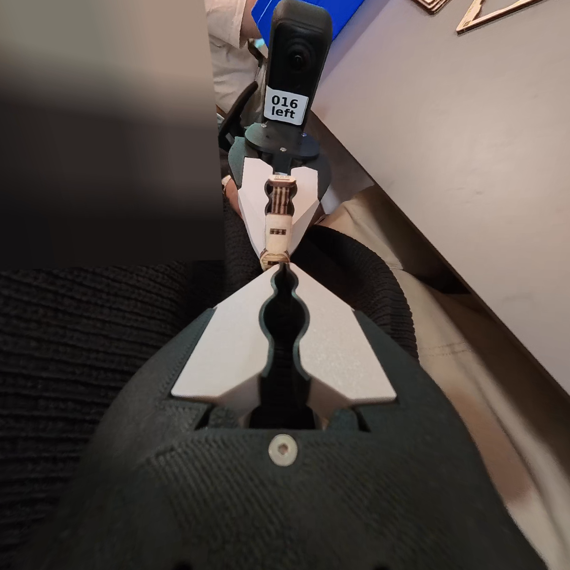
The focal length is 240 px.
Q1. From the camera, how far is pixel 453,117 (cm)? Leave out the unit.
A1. 17.7

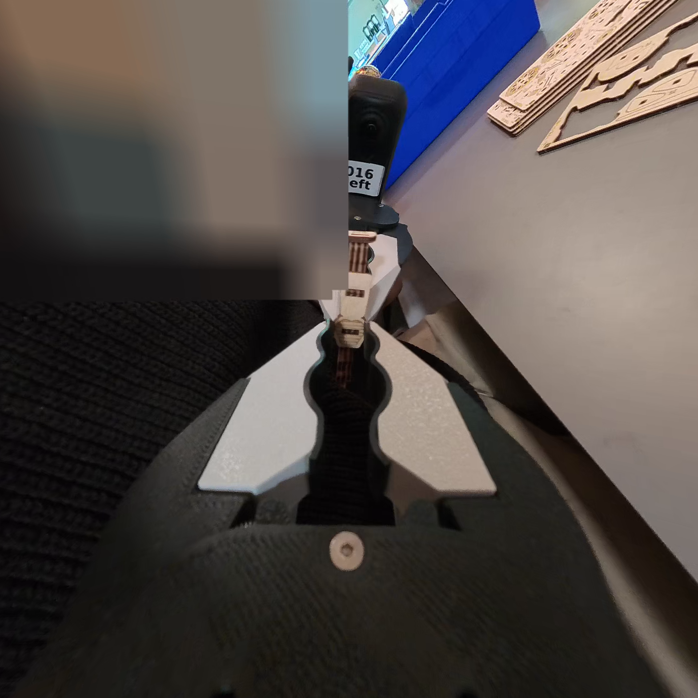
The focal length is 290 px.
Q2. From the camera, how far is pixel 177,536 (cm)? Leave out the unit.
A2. 5.5

